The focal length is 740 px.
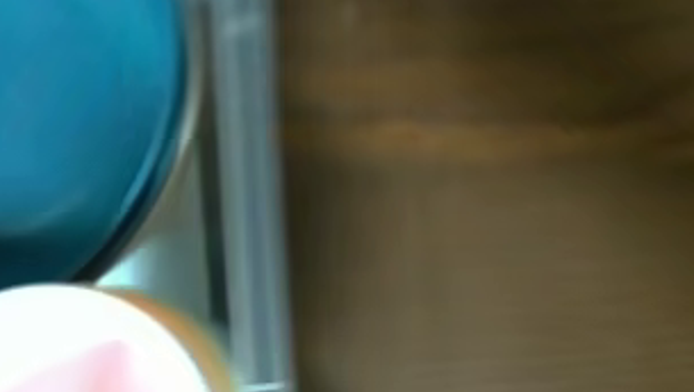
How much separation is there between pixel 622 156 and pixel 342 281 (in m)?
0.126

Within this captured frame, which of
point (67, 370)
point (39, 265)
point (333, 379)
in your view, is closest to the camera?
point (67, 370)

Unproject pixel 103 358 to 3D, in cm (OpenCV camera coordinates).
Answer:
(-6.1, 4.1, 18.9)

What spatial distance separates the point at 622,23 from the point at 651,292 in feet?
0.369

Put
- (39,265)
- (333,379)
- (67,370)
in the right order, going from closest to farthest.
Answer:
(67,370) < (39,265) < (333,379)

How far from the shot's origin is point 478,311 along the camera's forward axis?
0.293 metres

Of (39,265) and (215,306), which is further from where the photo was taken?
(215,306)

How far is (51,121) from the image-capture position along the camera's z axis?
284mm

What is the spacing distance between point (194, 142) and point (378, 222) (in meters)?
0.080

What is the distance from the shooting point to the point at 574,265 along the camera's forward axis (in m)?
0.294

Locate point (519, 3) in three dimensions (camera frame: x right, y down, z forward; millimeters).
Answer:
(73, -80, 309)

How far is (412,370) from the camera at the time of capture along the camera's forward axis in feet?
0.956

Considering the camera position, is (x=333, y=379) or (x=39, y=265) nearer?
(x=39, y=265)

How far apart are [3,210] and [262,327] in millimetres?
104

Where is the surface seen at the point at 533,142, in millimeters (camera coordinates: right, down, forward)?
(77, -22, 301)

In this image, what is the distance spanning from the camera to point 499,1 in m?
0.310

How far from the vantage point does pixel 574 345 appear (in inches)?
11.38

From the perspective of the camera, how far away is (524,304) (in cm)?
29.3

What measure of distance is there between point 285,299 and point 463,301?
0.072 m

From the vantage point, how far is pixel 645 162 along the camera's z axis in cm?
29.7

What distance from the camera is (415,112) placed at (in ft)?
1.003

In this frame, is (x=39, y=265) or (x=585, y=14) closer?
(x=39, y=265)

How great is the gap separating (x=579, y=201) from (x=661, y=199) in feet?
0.112
